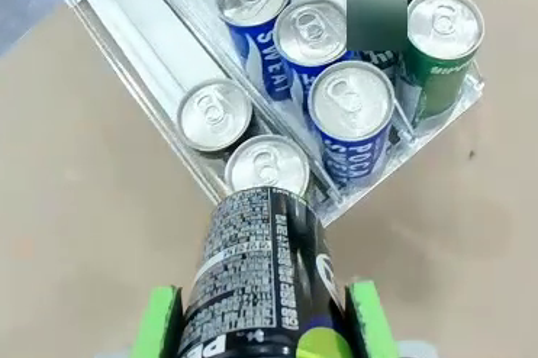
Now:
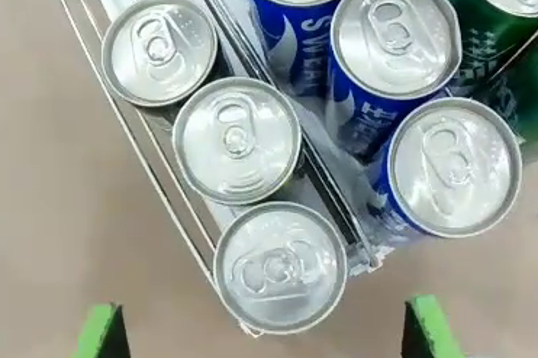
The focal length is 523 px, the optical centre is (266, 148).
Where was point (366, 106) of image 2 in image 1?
[305, 78]
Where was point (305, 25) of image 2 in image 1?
[260, 38]
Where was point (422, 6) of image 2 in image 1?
[327, 11]
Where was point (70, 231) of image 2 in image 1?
[122, 224]
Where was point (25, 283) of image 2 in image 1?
[89, 270]
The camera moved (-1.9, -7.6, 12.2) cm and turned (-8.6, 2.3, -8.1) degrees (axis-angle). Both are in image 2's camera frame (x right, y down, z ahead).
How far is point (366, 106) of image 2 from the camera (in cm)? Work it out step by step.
Same point in image 1: (305, 78)
Lens distortion: small
Corrected for the turn = (305, 78) rotated by (8.6, -2.3, 8.1) degrees = (300, 1)
Disparity in y = 1 - 106 = -105 px
Pixels from centre = 1 - 148 = -147 px
Depth = (focal length * move down - pixels from centre * move ahead) / disparity = (523 * (-7.6) - (-147) * 12.2) / (-105) = (-3974.8 - (-1793.4)) / (-105) = -2181.4 / (-105) = 20.8 cm
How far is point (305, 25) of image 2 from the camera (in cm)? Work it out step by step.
Same point in image 1: (260, 38)
Lens distortion: small
Corrected for the turn = (260, 38) rotated by (8.6, -2.3, 8.1) degrees = (260, -48)
Disparity in y = -48 - 25 = -73 px
Pixels from centre = -48 - 148 = -196 px
Depth = (focal length * move down - pixels from centre * move ahead) / disparity = (523 * (-7.6) - (-196) * 12.2) / (-73) = (-3974.8 - (-2391.2)) / (-73) = -1583.6 / (-73) = 21.7 cm
